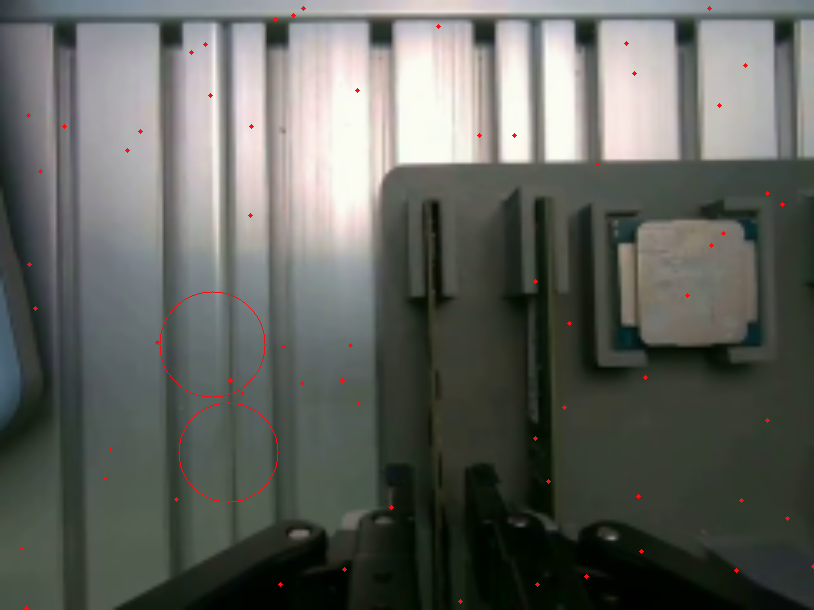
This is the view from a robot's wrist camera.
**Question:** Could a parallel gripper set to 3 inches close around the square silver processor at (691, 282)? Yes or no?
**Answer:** yes

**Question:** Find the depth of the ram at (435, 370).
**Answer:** 6.7 inches

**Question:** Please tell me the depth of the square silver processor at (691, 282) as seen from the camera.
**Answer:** 6.7 inches

